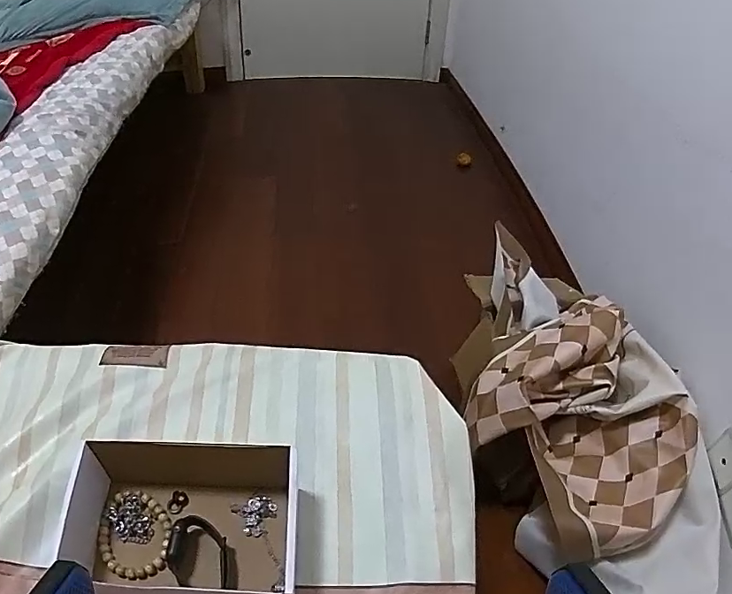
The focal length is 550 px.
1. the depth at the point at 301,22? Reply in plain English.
The point at 301,22 sits about 83.7 inches away.
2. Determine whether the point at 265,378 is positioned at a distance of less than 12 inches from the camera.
no
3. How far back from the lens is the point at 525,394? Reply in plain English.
Close to 28.9 inches.
